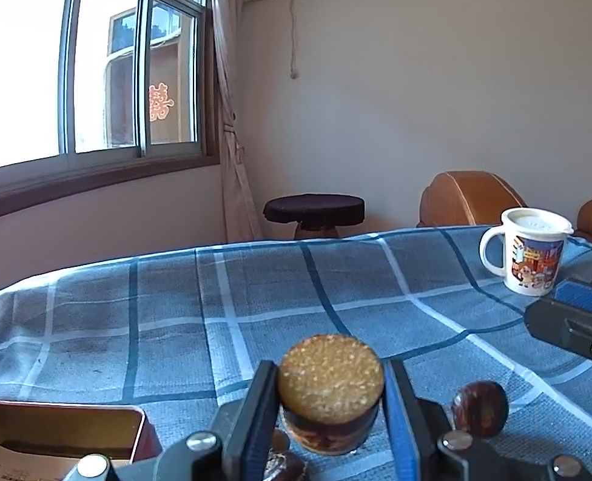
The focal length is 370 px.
**Question:** Which of these is closer to the viewer: pixel 558,401 or pixel 520,154?
**Answer:** Closer: pixel 558,401

**Question:** Which of these is closer to the viewer: pixel 228,167 or pixel 173,236?
**Answer:** Closer: pixel 173,236

**Question:** Which of these is closer to the viewer: pixel 487,254 or pixel 528,11?
**Answer:** Closer: pixel 487,254

**Question:** Depth to pixel 207,0, please.
**Answer:** It's about 2.03 m away.

**Question:** What's the length of the vector from pixel 487,254 to pixel 558,401?
**Answer:** Straight line: 0.28 m.

**Question:** If I drew a straight line from pixel 520,154 to pixel 528,11, how long would it be?
**Answer:** Just about 1.10 m.

**Question:** Please estimate how far pixel 228,167 lies from pixel 173,236.
**Answer:** About 0.69 m, straight-line.

